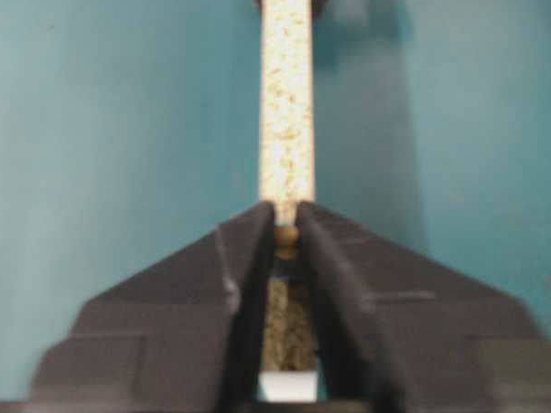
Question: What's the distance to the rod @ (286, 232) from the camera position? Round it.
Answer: 15 cm

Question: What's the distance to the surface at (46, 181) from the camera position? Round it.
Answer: 17 cm

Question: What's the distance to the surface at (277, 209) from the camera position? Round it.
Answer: 15 cm

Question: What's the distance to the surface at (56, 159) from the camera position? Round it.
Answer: 17 cm

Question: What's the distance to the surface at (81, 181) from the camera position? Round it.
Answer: 17 cm

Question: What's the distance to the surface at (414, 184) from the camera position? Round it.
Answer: 16 cm

